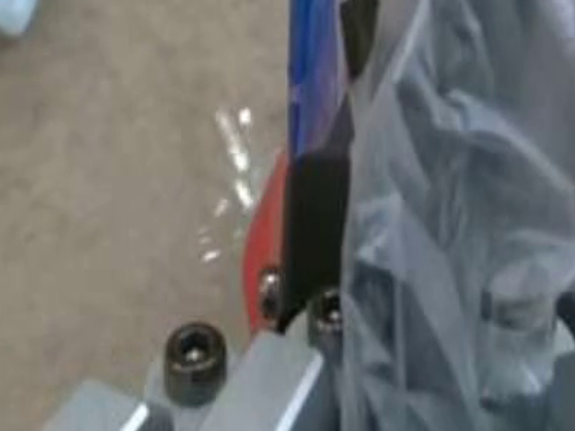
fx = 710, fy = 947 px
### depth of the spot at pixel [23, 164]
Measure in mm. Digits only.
391

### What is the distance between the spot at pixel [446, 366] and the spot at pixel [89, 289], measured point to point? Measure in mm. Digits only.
323

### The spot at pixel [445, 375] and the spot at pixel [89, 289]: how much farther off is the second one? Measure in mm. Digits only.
297

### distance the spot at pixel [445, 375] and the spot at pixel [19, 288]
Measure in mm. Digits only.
330

